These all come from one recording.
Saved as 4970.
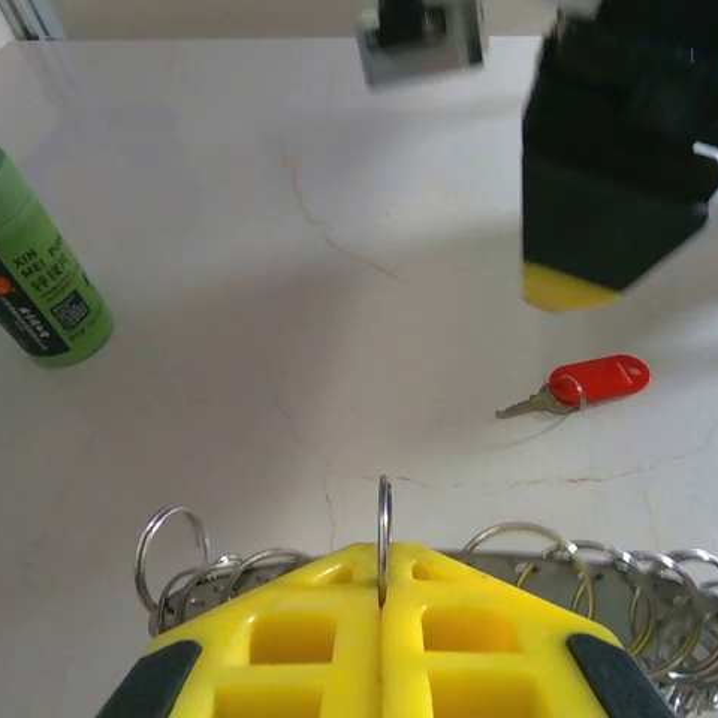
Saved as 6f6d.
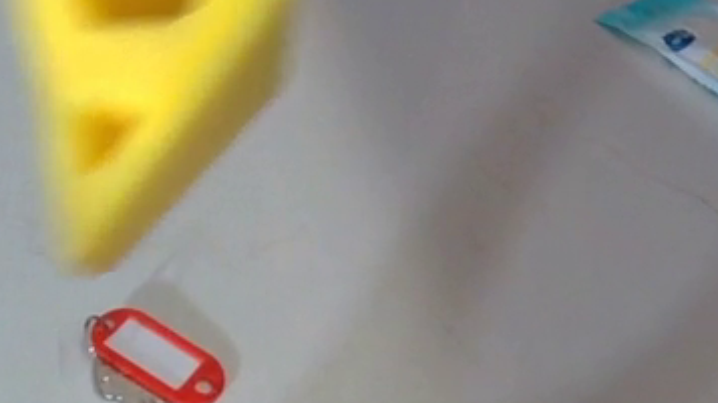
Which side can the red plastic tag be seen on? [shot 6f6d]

Left

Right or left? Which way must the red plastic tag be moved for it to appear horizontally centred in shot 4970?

Left

